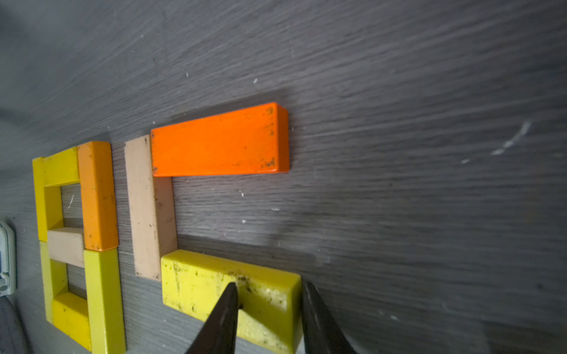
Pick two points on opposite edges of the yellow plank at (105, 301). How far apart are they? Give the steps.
Physical size ~ 3.0 cm
Edges: (88, 303), (121, 300)
Apparent size = sqrt((121 - 88)**2 + (303 - 300)**2) = 33 px
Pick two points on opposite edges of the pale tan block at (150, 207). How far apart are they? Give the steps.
Physical size ~ 3.3 cm
Edges: (130, 209), (174, 205)
Apparent size = sqrt((174 - 130)**2 + (209 - 205)**2) = 44 px
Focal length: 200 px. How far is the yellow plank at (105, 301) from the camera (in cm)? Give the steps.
Depth = focal length * physical size / apparent size = 200 * 3.0 / 33 = 18.2 cm
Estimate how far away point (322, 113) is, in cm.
9.0
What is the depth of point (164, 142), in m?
0.122
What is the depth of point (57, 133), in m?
0.238
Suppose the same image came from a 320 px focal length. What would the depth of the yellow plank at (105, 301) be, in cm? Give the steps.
Depth = focal length * physical size / apparent size = 320 * 3.0 / 33 = 29.1 cm
